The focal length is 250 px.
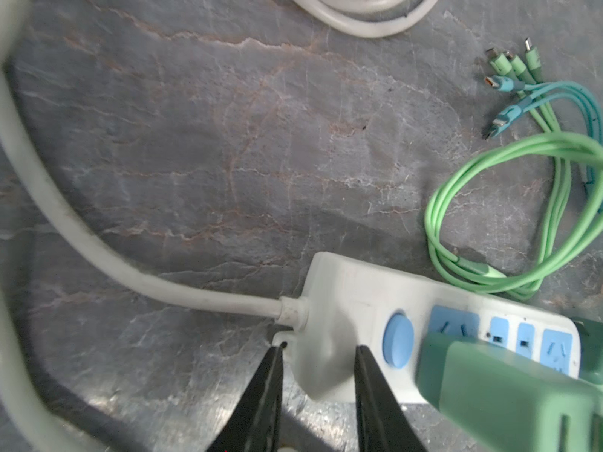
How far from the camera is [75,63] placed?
0.310 ft

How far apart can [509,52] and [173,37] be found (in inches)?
8.86

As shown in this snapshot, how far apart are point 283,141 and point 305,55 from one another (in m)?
0.043

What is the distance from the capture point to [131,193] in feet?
0.329

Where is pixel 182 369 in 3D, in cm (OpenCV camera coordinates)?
(-4.7, 5.4, 10.7)

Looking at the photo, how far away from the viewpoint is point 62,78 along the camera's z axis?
0.306ft

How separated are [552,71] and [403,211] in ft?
0.640

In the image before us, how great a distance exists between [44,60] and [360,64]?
5.17 inches

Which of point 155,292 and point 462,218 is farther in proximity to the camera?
point 462,218

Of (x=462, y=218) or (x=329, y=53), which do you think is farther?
(x=462, y=218)

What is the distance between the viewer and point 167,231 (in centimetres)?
10.4

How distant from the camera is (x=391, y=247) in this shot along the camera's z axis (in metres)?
0.141

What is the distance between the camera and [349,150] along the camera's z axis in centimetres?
13.2

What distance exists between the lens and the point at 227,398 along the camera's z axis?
0.112 metres

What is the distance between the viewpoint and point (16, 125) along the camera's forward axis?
0.087m

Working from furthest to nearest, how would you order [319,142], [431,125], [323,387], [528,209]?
[528,209] > [431,125] > [319,142] > [323,387]

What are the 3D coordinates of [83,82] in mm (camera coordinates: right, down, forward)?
(-79, -49, 95)

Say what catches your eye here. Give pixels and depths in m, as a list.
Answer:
- small power strip [344, 289]: 0.098 m
